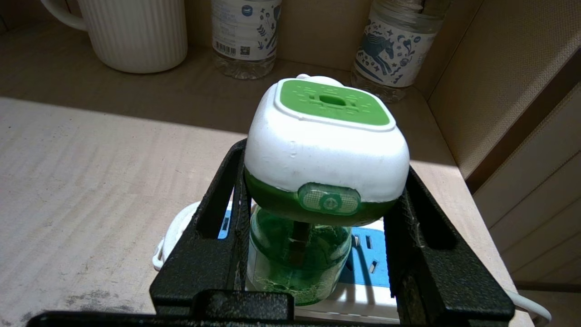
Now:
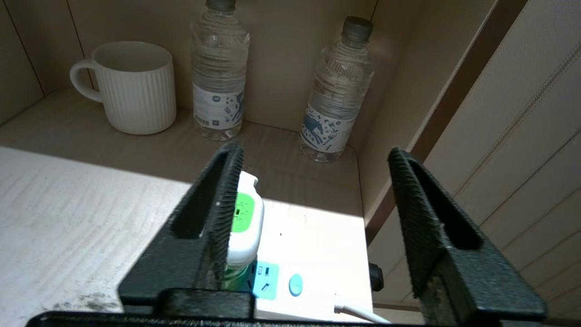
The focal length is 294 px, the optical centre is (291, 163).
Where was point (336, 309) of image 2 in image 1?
hidden
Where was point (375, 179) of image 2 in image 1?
[475, 114]
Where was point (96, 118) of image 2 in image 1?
[80, 56]
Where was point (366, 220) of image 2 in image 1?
[464, 170]
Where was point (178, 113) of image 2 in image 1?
[190, 48]
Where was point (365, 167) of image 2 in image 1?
[446, 107]
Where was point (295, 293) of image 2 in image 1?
hidden
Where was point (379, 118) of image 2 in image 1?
[470, 36]
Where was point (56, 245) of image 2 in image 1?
[26, 220]
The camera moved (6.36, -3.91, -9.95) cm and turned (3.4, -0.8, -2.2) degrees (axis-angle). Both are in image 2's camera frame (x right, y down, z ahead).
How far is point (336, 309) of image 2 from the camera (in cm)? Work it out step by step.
In image 1: hidden, so can't triangulate
Depth ≈ 26.4 cm
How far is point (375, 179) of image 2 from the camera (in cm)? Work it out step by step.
In image 1: (475, 114)
Lens distortion: small
Without the rotation = (475, 114) rotated by (-3.4, 0.8, 2.2) degrees = (481, 139)
Disparity in x = 481 - 375 = 106 px
Pixels from centre = 481 - 291 = 190 px
Depth = (focal length · move right - pixels from centre · move ahead) / disparity = (294 · 6.36 - 190 · (-9.95)) / 106 = (1869.84 - (-1890.5)) / 106 = 3760.34 / 106 = 35.5 cm
